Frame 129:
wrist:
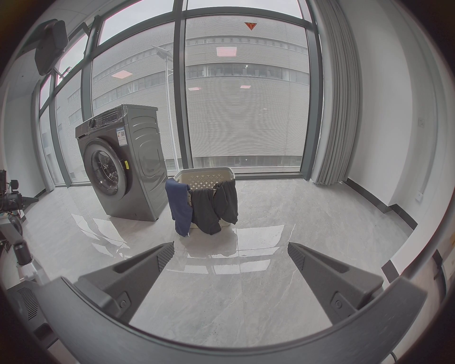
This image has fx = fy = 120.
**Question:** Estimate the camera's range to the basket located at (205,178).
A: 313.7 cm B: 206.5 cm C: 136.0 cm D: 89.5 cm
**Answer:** D

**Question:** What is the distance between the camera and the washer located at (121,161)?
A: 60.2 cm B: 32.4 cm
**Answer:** A

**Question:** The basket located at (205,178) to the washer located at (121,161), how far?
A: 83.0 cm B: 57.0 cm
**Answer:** B

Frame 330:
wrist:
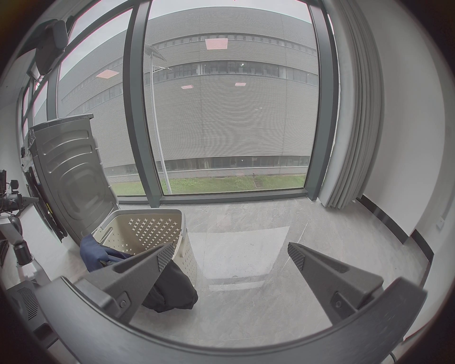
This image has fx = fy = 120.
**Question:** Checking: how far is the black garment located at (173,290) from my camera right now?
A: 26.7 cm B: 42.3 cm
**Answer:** A

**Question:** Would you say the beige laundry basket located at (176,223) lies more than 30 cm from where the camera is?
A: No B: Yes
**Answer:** B

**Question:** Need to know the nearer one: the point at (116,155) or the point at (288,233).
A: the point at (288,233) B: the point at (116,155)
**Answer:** A

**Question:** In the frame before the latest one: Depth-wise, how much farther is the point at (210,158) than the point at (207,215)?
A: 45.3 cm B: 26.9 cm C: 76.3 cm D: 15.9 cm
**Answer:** C

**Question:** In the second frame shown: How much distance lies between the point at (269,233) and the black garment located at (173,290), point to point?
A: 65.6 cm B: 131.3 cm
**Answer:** A

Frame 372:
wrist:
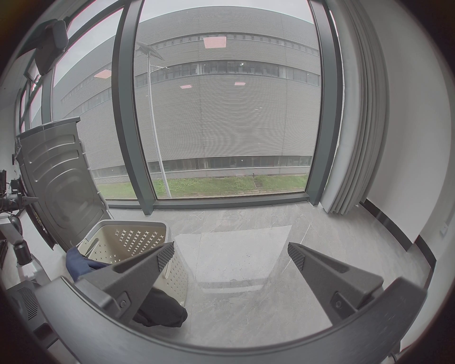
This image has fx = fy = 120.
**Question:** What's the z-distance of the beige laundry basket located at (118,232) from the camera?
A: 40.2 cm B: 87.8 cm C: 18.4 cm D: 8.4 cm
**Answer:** A

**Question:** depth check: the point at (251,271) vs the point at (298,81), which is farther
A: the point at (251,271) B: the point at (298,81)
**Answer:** B

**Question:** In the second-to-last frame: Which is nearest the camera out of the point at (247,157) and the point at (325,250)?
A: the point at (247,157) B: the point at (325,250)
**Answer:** B

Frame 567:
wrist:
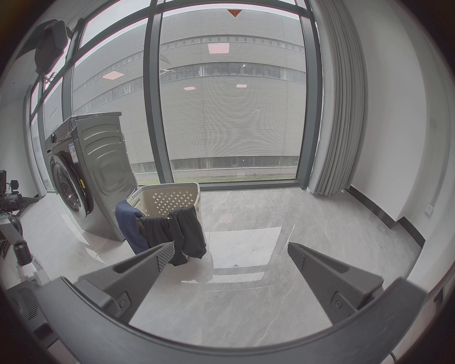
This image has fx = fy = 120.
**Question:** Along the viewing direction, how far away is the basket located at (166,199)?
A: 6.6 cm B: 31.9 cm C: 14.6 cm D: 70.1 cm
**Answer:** D

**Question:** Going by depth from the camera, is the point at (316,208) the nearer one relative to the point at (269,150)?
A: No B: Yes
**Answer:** B

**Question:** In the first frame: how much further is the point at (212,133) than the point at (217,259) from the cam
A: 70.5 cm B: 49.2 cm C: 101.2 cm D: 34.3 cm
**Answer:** A

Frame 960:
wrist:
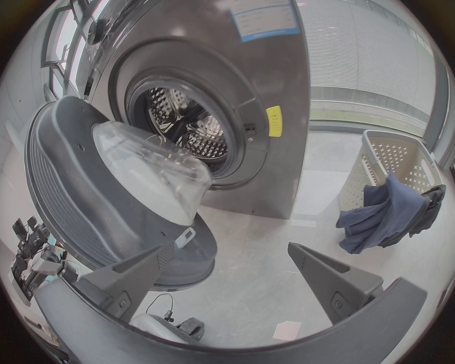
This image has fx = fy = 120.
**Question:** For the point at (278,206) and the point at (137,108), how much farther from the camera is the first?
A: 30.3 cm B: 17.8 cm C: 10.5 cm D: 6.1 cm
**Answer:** B

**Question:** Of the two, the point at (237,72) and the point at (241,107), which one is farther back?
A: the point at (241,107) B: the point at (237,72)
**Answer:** A

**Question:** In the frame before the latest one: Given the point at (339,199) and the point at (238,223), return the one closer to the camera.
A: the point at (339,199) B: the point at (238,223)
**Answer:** B

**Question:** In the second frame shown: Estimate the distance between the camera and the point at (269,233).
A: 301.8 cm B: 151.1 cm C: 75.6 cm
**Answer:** C

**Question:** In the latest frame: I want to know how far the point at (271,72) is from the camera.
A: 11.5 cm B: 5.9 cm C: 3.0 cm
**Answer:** A

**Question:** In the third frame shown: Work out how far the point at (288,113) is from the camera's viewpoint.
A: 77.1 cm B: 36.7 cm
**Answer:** A

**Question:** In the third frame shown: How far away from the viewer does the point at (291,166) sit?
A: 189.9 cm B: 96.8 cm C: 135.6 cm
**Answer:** B

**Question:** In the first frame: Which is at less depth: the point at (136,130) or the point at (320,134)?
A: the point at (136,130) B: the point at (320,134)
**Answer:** A

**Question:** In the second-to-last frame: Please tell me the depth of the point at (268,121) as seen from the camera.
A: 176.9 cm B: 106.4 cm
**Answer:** B

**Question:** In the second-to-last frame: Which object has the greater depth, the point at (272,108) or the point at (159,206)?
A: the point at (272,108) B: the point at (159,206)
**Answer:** A

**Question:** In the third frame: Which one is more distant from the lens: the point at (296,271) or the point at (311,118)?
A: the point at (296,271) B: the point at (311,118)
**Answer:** B

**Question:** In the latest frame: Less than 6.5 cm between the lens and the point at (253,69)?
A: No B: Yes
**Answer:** A

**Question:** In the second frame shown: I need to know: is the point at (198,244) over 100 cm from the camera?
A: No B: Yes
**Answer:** A

